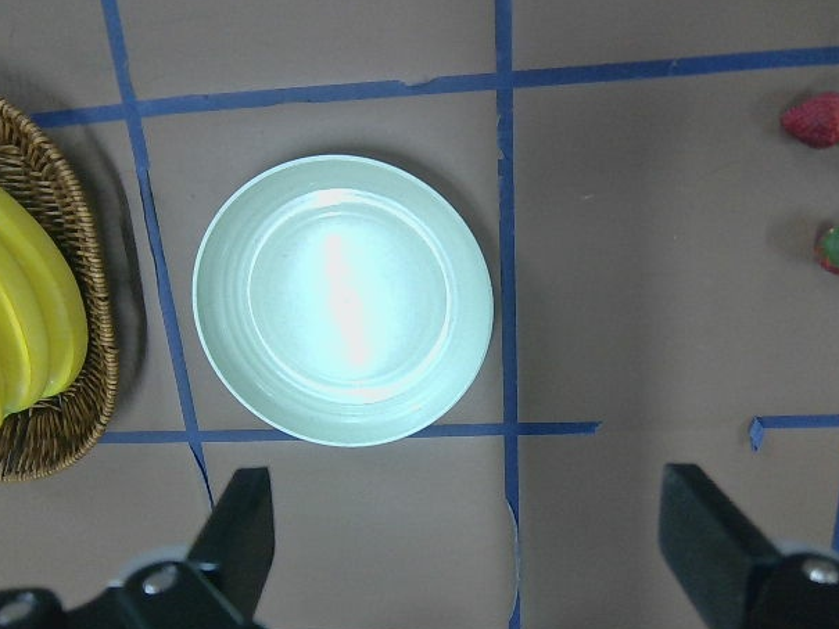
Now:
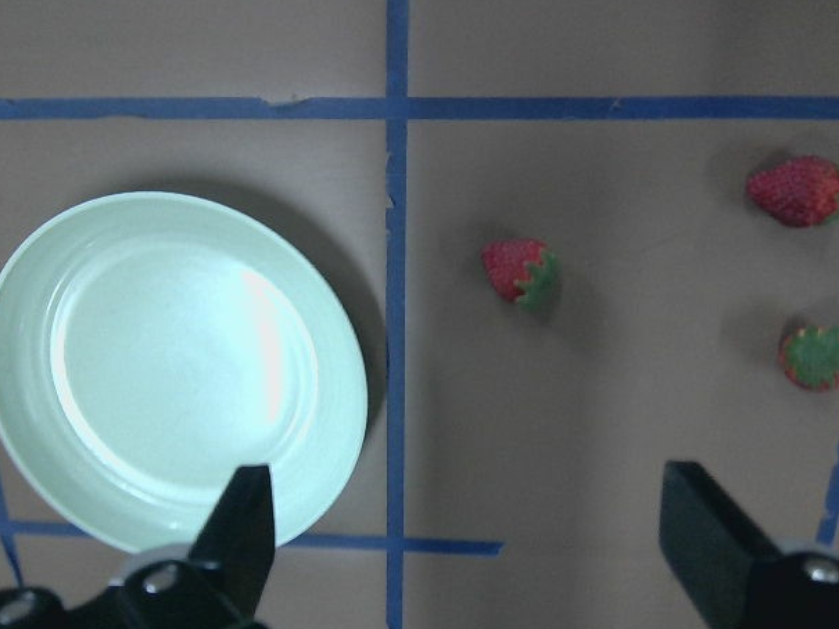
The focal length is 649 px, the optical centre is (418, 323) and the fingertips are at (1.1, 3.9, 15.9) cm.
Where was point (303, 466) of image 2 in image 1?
[437, 367]
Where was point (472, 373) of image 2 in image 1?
[569, 285]
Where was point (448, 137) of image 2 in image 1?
[545, 100]
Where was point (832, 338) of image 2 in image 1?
out of view
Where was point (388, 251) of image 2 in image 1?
[501, 193]
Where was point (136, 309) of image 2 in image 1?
[306, 252]
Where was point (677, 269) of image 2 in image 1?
[729, 189]
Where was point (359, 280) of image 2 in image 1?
[480, 217]
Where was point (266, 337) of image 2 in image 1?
[411, 266]
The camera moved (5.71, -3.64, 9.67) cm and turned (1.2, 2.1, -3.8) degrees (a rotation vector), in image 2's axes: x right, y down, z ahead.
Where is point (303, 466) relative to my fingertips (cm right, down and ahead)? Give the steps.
Match in image 1: (437, 367)
Lens distortion: small
Without the rotation = (437, 367) rotated by (-1.2, -2.1, 3.8) degrees = (410, 381)
Disparity in x = 410 - 303 = 107 px
Pixels from centre = 410 - 418 = -8 px
Depth = (focal length * move right - pixels from centre * move ahead) / disparity = (649 * 5.71 - (-8) * 9.67) / 107 = (3705.79 - (-77.36)) / 107 = 3783.15 / 107 = 35.4 cm
Right of the camera = (x - centre x) * depth / focal length = (303 - 418) * 35.4 / 649 = -6.3 cm
Down from the camera = (y - centre y) * depth / focal length = (466 - 323) * 35.4 / 649 = 7.8 cm
Offset = (right, down, depth) - fingertips = (-6.3, 7.8, 35.4) - (1.1, 3.9, 15.9) = (-7.4, 3.9, 19.5) cm
Between the fingers? no
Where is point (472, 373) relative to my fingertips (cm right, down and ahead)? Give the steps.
Match in image 1: (569, 285)
Lens distortion: small
Without the rotation = (569, 285) rotated by (-1.2, -2.1, 3.8) degrees = (546, 308)
Disparity in x = 546 - 472 = 74 px
Pixels from centre = 546 - 418 = 128 px
Depth = (focal length * move right - pixels from centre * move ahead) / disparity = (649 * 5.71 - 128 * 9.67) / 74 = (3705.79 - 1237.76) / 74 = 2468.03 / 74 = 33.4 cm
Right of the camera = (x - centre x) * depth / focal length = (472 - 418) * 33.4 / 649 = 2.8 cm
Down from the camera = (y - centre y) * depth / focal length = (373 - 323) * 33.4 / 649 = 2.6 cm
Offset = (right, down, depth) - fingertips = (2.8, 2.6, 33.4) - (1.1, 3.9, 15.9) = (1.7, -1.3, 17.5) cm
Between the fingers? no
